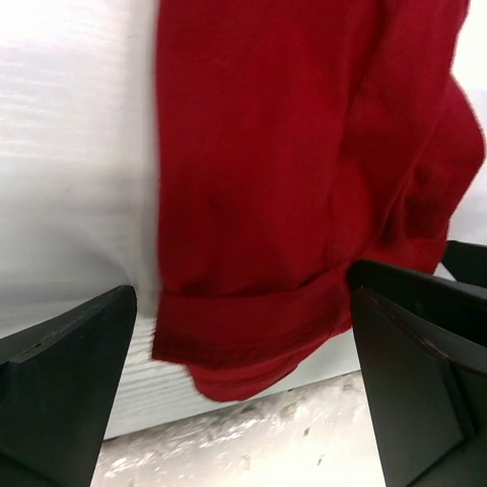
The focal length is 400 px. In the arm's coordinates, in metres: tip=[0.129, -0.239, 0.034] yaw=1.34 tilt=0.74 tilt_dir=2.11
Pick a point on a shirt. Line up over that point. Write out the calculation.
Shirt: at (239, 355)
Going straight down, the gripper lands at: (237, 292)
Gap right in the picture ~ -0.003 m
Gap up in the picture ~ -0.025 m
Picture right, in the arm's axes = (cos(yaw), sin(yaw)) = (cos(1.34), sin(1.34)) = (0.229, 0.973)
Picture up, in the arm's axes = (-sin(yaw), cos(yaw)) = (-0.973, 0.229)
Move = gap right * picture right + gap up * picture up = -0.003 * (0.229, 0.973) + (-0.025) * (-0.973, 0.229) = (0.024, -0.009) m
Target = tip + move = (0.129, -0.239) + (0.024, -0.009) = (0.153, -0.248) m
Length of the move = sqrt(0.024**2 + (-0.009)**2) = 0.026 m
Lined up already (within 0.02 m)? 0.026 >= 0.02, so no
